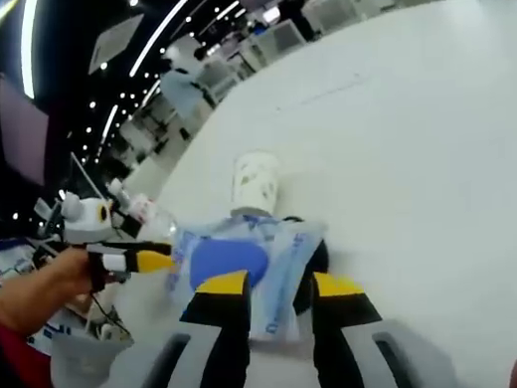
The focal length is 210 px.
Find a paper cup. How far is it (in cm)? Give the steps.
Position in the image: (256, 180)
Edge pixels: (234, 182), (277, 185)
Size in pixels = sqrt((277 - 234)**2 + (185 - 182)**2) = 43 px
Real size ~ 5.4 cm
Depth = focal length * real size / size in pixels = 210 * 5.4 / 43 = 26.4 cm
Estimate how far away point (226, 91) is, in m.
2.703
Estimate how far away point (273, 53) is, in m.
2.023
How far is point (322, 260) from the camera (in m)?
0.180
